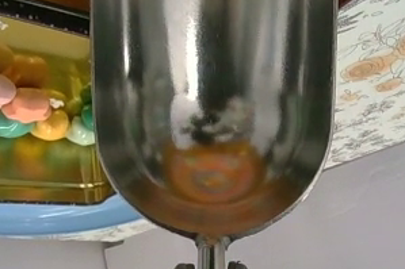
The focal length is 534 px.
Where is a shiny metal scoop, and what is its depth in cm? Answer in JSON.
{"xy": [214, 42], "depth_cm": 12.2}
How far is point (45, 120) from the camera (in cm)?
29.2
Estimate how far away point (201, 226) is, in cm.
12.9
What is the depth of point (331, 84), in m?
0.13
